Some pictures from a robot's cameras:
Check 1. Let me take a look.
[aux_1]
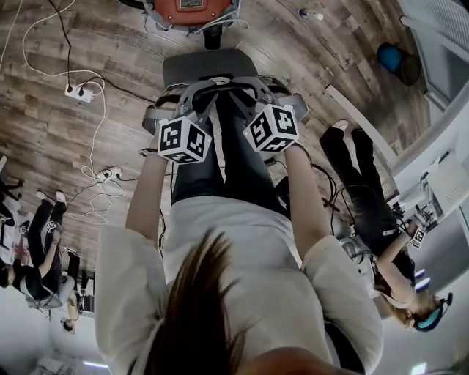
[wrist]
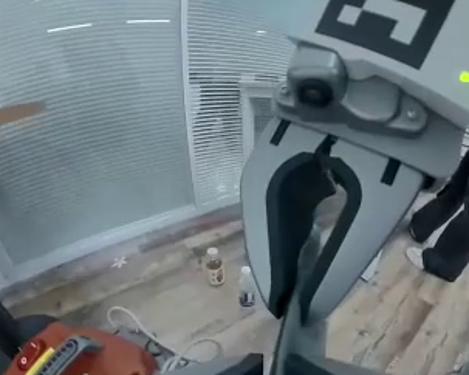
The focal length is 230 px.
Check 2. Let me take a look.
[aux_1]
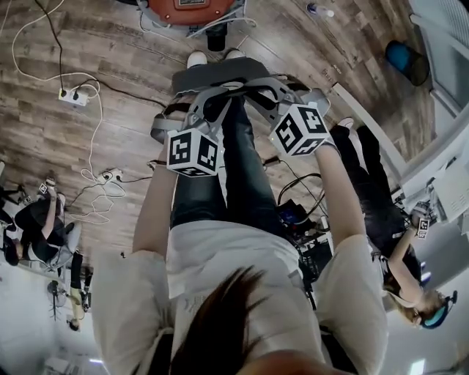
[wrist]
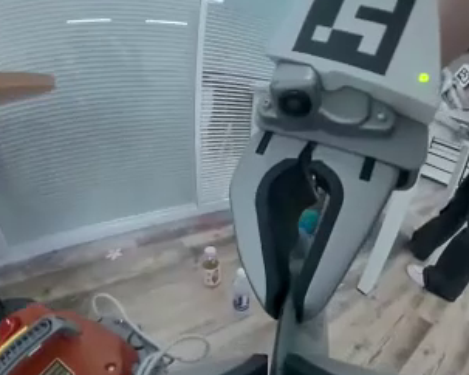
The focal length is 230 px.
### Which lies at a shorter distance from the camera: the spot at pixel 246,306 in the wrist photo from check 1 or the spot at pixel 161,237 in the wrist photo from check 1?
The spot at pixel 246,306 in the wrist photo from check 1, it seems.

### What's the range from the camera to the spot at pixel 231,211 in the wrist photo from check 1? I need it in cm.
150.8 cm.

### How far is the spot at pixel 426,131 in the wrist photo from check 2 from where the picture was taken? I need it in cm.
Its depth is about 10.1 cm.

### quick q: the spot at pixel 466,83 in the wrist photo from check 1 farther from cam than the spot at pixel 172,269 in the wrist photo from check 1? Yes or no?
No.

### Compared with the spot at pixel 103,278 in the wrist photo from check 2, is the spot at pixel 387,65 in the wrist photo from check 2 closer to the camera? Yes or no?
Yes.

